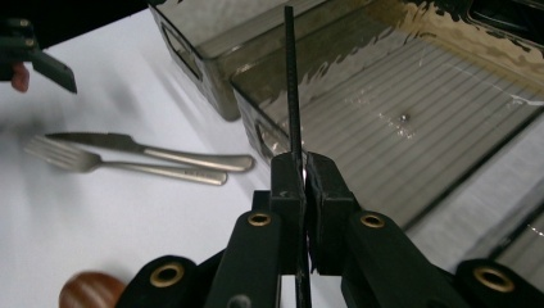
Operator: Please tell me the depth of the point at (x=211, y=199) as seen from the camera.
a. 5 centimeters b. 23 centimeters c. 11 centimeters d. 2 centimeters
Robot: b. 23 centimeters
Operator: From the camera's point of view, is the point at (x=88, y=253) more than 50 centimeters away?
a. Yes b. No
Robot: b. No
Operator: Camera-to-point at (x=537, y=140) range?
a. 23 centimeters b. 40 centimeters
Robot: a. 23 centimeters
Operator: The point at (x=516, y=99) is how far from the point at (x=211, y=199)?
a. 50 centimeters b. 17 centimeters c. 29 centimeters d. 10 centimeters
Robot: c. 29 centimeters
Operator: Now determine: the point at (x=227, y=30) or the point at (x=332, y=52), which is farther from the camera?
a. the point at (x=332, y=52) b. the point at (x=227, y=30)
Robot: b. the point at (x=227, y=30)
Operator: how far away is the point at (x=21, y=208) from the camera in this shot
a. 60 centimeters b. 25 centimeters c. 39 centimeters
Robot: b. 25 centimeters
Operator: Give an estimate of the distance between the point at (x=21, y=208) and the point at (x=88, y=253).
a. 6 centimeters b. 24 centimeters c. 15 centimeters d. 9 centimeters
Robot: d. 9 centimeters
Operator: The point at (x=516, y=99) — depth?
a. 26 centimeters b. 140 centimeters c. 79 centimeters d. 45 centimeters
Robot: a. 26 centimeters
